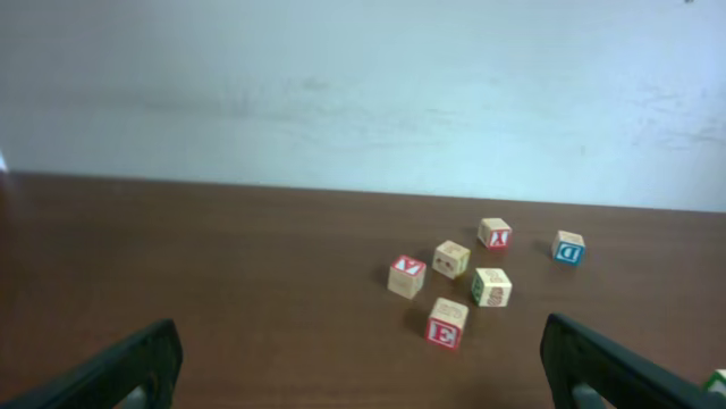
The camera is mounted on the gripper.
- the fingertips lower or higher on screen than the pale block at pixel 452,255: lower
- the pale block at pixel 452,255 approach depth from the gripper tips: 28.5 cm
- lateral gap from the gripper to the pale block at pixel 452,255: right 10.1 cm
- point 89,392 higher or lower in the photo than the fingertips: lower
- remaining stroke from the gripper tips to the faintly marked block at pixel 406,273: 24.5 cm
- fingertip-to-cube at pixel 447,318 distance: 25.5 cm
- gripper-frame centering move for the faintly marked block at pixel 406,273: right 4.5 cm and down 16.1 cm
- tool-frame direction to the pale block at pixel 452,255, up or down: down
